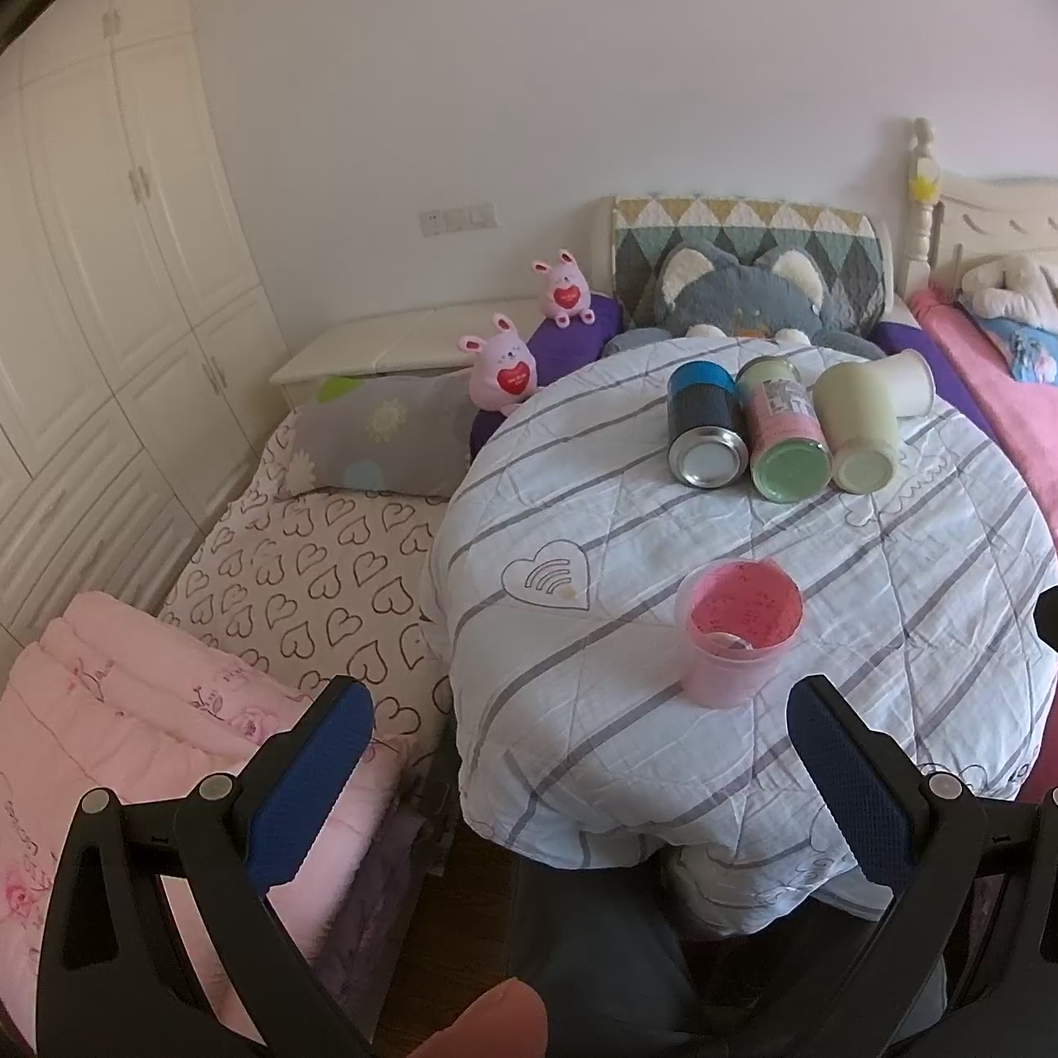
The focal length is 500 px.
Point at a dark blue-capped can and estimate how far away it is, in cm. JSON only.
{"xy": [701, 422], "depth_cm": 37.1}
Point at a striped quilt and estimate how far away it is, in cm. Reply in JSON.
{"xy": [873, 586], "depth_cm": 31.4}
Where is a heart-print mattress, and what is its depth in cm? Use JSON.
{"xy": [303, 570], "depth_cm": 100.7}
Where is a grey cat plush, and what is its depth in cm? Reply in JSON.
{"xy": [743, 298], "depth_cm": 92.7}
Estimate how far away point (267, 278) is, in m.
1.511
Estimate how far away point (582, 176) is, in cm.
110.3
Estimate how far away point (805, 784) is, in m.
0.234
